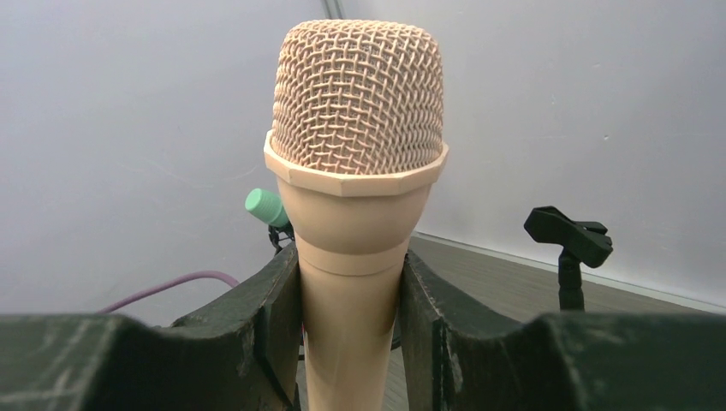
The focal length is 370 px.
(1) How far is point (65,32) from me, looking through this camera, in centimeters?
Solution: 51.9 centimetres
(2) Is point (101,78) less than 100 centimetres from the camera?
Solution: yes
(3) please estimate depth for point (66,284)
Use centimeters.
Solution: 56.2 centimetres
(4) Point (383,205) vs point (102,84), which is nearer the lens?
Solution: point (383,205)
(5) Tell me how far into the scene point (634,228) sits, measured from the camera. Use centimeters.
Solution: 54.5 centimetres
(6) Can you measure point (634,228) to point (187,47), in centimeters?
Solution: 76.3 centimetres
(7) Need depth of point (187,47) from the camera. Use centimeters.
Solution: 61.7 centimetres
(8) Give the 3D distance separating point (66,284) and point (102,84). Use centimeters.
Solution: 31.1 centimetres
